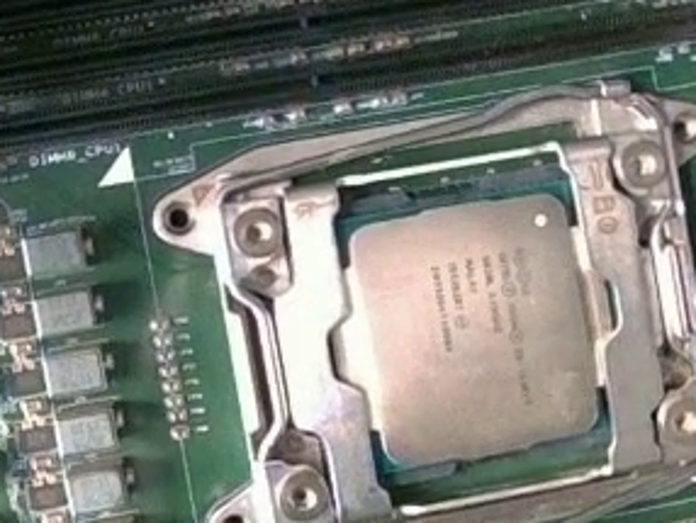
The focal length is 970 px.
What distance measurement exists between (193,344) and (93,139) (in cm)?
4.0

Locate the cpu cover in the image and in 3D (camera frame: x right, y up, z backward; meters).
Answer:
[621,261], at (0.048, 0.000, -0.172)

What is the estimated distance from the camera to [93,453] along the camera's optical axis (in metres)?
0.165

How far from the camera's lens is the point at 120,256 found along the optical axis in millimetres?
168

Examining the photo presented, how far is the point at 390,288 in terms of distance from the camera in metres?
0.166

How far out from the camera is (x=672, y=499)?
0.599 ft

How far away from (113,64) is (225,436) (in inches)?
2.69

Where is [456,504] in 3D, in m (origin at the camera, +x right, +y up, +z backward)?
(0.019, -0.042, -0.170)

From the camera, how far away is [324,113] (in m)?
0.171

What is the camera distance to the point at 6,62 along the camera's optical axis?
16.0cm

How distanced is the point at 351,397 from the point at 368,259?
0.024 meters

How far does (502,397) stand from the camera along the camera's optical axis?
0.169 meters

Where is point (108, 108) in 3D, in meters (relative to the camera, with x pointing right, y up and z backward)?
(-0.042, 0.027, -0.164)

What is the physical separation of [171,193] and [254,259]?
0.063ft

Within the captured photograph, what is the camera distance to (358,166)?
0.170 metres
